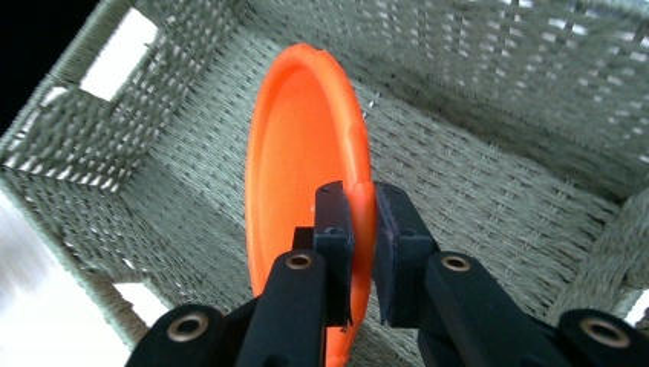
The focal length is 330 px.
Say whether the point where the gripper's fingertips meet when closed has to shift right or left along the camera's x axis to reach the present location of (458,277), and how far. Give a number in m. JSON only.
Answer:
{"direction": "right", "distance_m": 0.018}

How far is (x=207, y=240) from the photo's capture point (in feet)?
1.010

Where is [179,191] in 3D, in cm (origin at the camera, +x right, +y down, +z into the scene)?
(-14.3, 0.7, 33.0)

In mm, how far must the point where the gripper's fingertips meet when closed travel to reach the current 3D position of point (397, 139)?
173

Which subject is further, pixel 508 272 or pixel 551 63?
pixel 508 272

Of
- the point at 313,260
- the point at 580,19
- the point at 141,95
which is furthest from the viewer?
the point at 141,95

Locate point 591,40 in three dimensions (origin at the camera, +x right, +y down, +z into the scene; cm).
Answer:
(12.7, -6.8, 15.6)

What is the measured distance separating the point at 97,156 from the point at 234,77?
0.497ft

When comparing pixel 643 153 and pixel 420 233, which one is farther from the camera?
pixel 643 153

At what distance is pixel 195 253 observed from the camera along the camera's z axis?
0.309 metres

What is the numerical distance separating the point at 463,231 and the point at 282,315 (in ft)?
0.700

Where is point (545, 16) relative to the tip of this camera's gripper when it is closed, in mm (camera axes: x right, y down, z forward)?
(98, -90, 46)

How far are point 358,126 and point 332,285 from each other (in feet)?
0.145

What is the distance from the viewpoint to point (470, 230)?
0.783 feet

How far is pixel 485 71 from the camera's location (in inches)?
8.70

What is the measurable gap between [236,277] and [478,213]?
204 mm

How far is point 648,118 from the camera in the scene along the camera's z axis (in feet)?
0.582

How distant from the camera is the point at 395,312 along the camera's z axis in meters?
0.079

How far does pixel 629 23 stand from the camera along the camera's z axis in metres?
0.142

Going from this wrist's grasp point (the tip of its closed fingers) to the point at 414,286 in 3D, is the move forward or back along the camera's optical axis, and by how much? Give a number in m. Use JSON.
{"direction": "back", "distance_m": 0.035}

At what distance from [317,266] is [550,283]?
0.215m

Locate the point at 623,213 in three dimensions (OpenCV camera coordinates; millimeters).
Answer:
(186, 18, 204)

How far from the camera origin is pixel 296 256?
74 mm

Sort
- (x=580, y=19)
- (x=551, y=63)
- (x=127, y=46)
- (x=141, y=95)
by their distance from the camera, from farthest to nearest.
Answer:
(x=127, y=46) > (x=141, y=95) > (x=551, y=63) > (x=580, y=19)

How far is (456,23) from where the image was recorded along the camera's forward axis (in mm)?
197

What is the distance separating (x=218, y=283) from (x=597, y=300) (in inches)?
10.53

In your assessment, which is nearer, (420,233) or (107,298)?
(420,233)
